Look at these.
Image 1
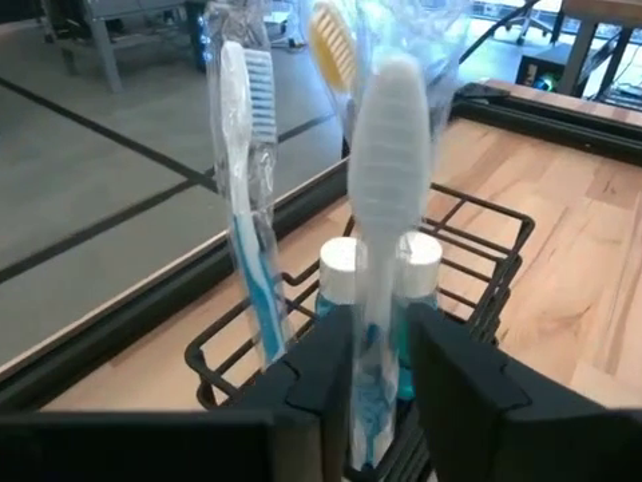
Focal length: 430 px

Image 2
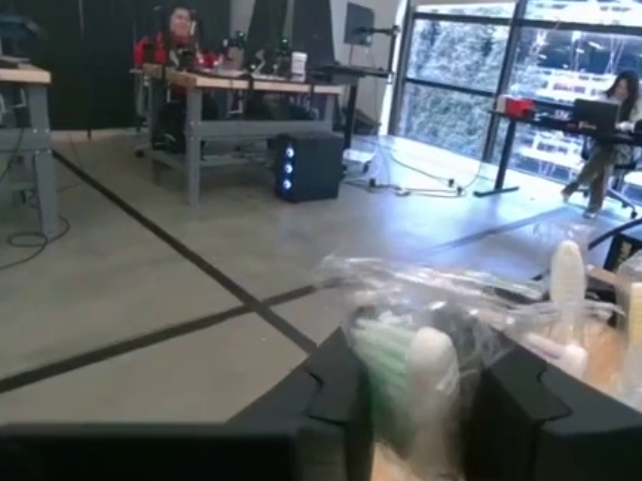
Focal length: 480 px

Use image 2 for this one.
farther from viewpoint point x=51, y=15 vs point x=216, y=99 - Point x=51, y=15.
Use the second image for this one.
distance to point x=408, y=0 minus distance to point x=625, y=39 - 1490 millimetres.
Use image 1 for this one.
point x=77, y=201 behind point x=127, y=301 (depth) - 1705 millimetres.
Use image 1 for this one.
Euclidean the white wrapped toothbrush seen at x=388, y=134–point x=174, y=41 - 4056 millimetres.
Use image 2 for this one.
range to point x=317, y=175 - 3678 millimetres.
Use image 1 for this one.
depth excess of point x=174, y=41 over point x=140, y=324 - 3332 millimetres.
